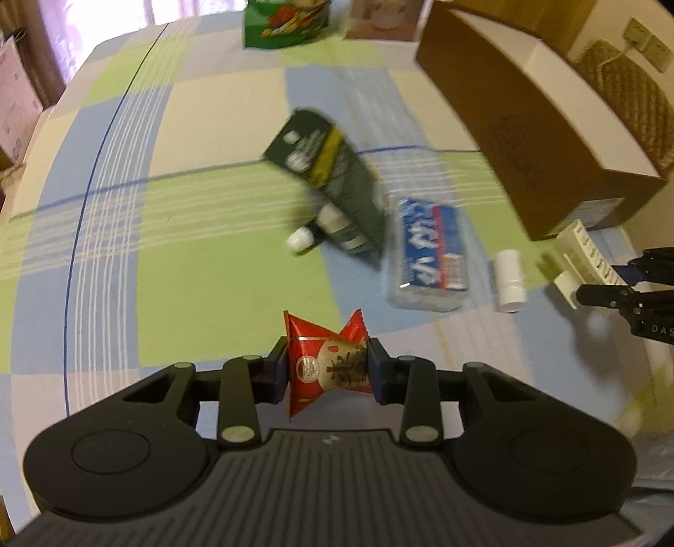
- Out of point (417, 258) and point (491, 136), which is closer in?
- point (417, 258)
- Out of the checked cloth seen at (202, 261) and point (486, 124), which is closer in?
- the checked cloth seen at (202, 261)
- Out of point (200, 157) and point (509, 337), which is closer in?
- point (509, 337)
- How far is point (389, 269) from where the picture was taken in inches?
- 9.0 inches
